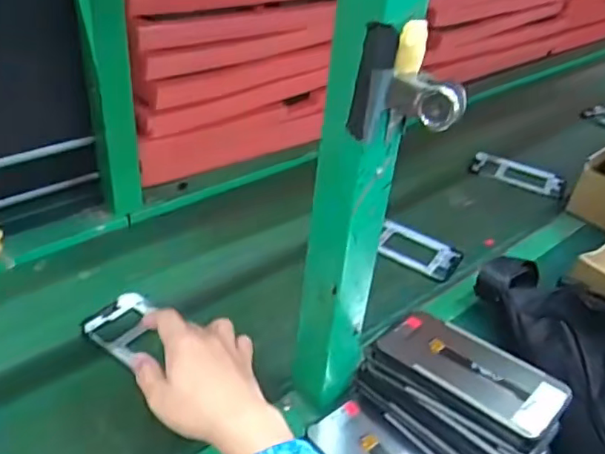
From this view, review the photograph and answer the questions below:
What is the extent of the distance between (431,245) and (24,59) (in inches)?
22.79

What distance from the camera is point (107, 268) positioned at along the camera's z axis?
2.326 ft

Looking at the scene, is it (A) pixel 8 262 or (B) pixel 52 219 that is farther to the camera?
(B) pixel 52 219

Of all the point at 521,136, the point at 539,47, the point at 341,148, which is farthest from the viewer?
the point at 539,47

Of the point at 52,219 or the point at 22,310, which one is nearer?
the point at 22,310

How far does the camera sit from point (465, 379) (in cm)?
50.3

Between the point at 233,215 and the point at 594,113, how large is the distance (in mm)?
831

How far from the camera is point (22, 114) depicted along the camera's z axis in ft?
2.42

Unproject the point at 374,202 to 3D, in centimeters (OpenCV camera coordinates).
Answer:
(5.3, -1.8, 42.0)

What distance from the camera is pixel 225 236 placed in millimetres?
753

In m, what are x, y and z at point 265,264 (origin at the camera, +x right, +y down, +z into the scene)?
(-0.044, 0.045, 0.695)

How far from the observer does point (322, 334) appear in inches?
19.27

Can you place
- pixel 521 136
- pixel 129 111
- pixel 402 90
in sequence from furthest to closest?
1. pixel 521 136
2. pixel 129 111
3. pixel 402 90

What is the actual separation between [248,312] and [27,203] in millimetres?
356

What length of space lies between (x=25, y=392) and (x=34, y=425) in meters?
0.04

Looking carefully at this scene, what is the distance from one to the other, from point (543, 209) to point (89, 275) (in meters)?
0.67

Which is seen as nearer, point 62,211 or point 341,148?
point 341,148

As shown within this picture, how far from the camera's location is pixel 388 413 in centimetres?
52.9

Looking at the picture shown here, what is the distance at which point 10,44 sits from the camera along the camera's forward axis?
70.1 centimetres

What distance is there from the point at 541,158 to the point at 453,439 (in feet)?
2.48

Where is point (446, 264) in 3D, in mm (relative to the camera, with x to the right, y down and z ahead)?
(192, 50, 767)

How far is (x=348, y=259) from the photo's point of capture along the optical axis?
438 millimetres

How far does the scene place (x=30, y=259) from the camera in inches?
27.70
